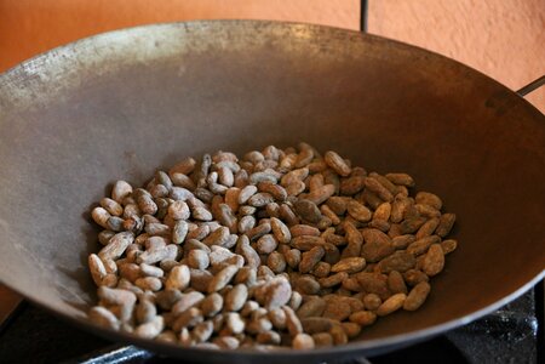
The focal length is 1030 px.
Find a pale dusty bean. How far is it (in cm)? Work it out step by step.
Pixel: (97, 268)
Endpoints: (92, 254), (101, 284)
Size in pixels = √((101 - 92)² + (284 - 254)²) = 31 px
Physical size ≈ 2.2 cm
Distance from the camera = focal length × physical size / size in pixels = 1030 × 2.2 / 31 = 73.1 cm
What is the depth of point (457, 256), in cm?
74.1
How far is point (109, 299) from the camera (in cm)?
66.7
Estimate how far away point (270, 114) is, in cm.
86.7
